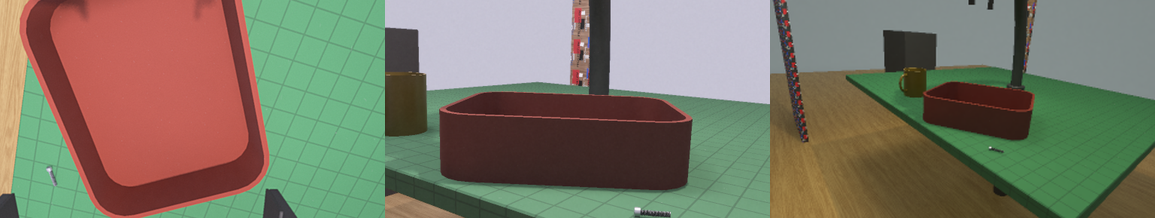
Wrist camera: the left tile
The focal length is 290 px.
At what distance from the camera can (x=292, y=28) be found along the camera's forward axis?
42.4 centimetres

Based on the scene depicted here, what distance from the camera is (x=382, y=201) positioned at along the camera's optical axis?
530 mm

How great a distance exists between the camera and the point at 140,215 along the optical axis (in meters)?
0.404

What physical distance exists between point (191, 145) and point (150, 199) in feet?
0.339

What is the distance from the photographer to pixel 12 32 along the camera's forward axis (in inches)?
37.60

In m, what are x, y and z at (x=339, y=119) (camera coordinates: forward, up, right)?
(0.474, -0.016, 0.225)

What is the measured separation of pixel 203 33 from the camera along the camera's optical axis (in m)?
0.411

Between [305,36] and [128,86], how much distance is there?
0.259 metres

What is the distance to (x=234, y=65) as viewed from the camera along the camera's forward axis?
1.407 feet

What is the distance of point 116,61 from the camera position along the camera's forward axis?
410 mm

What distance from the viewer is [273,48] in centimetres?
43.0

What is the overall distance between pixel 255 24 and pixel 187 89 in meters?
0.128

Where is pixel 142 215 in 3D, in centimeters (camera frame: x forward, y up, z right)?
(40.4, -14.9, -7.0)

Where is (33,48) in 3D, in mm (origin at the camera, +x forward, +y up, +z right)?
(330, 69, -183)

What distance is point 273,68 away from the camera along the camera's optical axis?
439 mm

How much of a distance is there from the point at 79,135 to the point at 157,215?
0.203 metres
